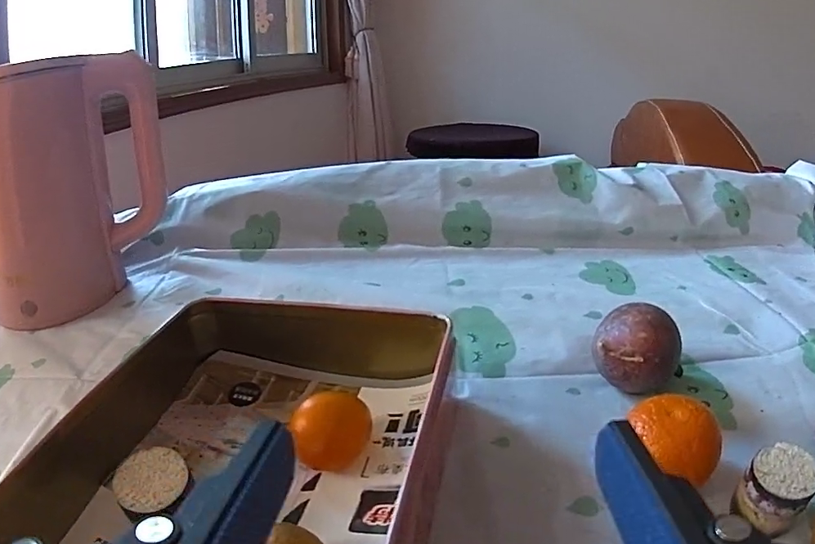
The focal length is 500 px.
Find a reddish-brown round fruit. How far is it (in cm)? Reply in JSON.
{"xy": [636, 342], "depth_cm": 23.3}
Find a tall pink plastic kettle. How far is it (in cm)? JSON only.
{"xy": [50, 238], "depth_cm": 30.3}
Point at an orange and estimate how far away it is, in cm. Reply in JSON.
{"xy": [677, 430], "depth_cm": 17.8}
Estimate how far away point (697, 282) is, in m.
0.368
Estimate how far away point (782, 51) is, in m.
1.897
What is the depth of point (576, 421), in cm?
23.3
